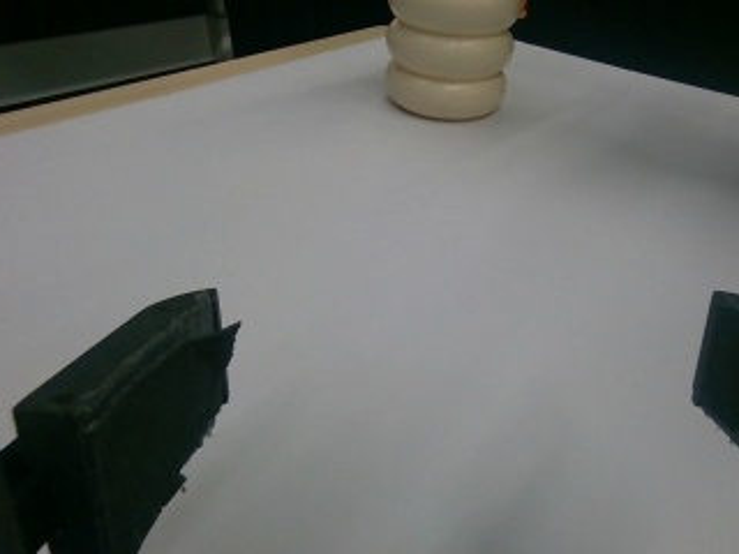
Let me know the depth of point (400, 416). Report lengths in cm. ~19.4 cm
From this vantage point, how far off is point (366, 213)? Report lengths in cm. ~30.1 cm
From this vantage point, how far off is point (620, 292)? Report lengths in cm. ~25.1 cm
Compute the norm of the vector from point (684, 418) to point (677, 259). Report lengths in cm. ~11.7 cm
